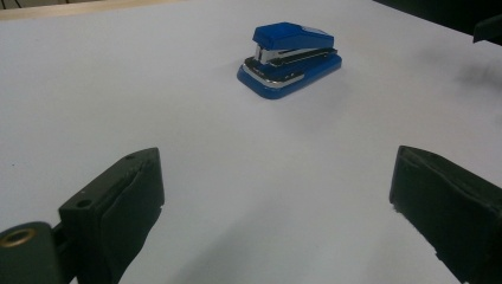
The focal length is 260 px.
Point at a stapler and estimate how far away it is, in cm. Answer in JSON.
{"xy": [295, 58], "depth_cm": 26.7}
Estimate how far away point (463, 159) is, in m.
0.23
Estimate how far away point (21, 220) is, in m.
0.14
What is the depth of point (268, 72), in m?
0.25
